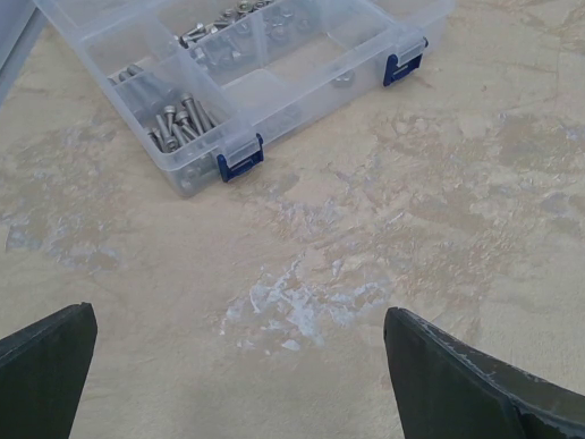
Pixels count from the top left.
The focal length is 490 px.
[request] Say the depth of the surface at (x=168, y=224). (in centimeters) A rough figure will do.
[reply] 27 centimeters
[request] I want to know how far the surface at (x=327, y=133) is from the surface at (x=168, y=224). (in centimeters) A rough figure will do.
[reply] 11 centimeters
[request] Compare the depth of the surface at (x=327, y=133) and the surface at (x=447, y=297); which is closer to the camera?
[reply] The surface at (x=447, y=297)
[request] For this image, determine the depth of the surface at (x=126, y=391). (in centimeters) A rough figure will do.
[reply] 22 centimeters
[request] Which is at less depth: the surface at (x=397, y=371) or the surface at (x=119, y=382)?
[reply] The surface at (x=397, y=371)
